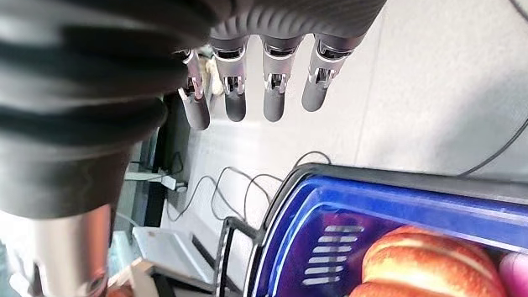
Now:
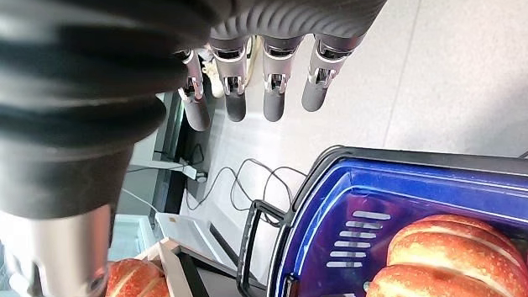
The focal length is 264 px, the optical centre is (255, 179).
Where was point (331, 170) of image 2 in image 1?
[299, 187]
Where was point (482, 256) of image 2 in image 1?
[454, 271]
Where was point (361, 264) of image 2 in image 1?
[338, 278]
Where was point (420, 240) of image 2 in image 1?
[393, 255]
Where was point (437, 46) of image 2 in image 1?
[404, 52]
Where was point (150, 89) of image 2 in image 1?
on the gripper
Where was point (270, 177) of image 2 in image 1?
[250, 184]
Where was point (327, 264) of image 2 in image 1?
[303, 282]
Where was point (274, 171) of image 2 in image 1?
[253, 178]
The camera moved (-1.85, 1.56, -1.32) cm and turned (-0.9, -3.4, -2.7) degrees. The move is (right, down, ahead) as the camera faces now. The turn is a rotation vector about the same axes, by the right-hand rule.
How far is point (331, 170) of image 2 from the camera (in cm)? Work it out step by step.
In image 1: (299, 187)
Lens distortion: small
Without the rotation = (299, 187) rotated by (0.9, 3.4, 2.7) degrees = (315, 185)
Parallax in x = 315 - 331 = -16 px
Pixels from centre = 315 - 255 = 60 px
Depth = (focal length * move right - pixels from centre * move ahead) / parallax = (264 * (-1.85) - 60 * (-1.32)) / (-16) = (-488.4 - (-79.2)) / (-16) = -409.2 / (-16) = 25.6 cm
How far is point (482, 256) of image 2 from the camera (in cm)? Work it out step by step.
In image 1: (454, 271)
Lens distortion: small
Without the rotation = (454, 271) rotated by (0.9, 3.4, 2.7) degrees = (474, 281)
Parallax in y = 281 - 256 = 25 px
Pixels from centre = 281 - 179 = 102 px
Depth = (focal length * move down - pixels from centre * move ahead) / parallax = (264 * 1.56 - 102 * (-1.32)) / 25 = (411.84 - (-134.64)) / 25 = 546.48 / 25 = 21.9 cm
